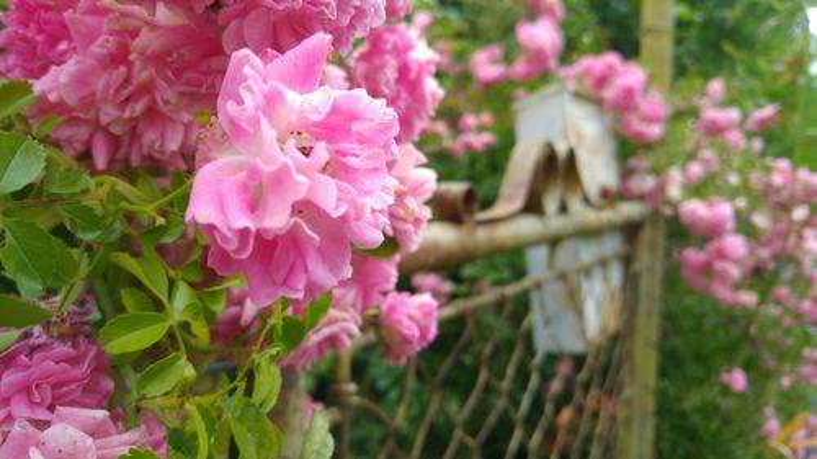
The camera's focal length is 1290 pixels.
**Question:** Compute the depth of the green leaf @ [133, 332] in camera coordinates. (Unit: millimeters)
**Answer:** 423

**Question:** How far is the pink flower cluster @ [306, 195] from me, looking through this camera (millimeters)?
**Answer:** 386

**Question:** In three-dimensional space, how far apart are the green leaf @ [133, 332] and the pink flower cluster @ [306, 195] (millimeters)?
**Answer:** 83

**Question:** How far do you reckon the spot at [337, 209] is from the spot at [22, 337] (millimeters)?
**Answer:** 136

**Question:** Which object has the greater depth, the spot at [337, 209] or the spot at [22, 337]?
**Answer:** spot at [22, 337]

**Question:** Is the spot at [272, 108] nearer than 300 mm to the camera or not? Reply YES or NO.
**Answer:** NO

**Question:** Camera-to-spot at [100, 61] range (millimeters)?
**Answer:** 461

